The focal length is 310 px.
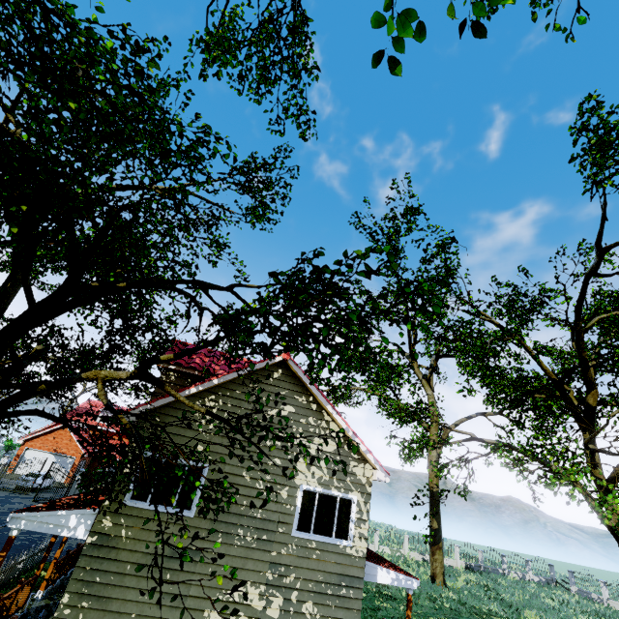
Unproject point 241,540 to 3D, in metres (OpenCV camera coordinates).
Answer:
(-2.01, 6.81, 9.13)

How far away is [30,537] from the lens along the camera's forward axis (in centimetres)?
1725

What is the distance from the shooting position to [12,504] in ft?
75.4

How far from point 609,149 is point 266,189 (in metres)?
14.8

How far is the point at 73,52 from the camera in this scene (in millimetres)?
5516

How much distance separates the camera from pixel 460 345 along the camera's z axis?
99.7 ft

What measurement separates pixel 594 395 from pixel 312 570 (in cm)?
1650

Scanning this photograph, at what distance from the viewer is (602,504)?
11.3m

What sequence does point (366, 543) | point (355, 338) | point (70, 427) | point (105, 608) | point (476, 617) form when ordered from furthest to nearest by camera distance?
point (476, 617) → point (366, 543) → point (105, 608) → point (70, 427) → point (355, 338)

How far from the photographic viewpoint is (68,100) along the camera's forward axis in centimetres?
569

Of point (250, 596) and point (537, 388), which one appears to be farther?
point (537, 388)

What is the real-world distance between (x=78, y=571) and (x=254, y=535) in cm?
450

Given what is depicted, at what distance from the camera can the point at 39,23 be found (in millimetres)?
4672

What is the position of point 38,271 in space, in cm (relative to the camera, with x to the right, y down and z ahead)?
(-1700, -239, 1939)

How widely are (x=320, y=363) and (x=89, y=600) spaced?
9.36 m

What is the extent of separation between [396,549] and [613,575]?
70242 millimetres

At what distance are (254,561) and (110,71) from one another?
12224mm

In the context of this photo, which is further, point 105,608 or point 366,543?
point 366,543

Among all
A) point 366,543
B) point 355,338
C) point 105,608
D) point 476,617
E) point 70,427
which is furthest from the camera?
point 476,617

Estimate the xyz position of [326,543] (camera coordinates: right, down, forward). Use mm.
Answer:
(529, 7293, 9664)

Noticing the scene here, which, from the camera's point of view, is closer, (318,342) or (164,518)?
(318,342)

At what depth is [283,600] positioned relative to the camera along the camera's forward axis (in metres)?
8.82

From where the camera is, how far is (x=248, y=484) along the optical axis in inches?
384
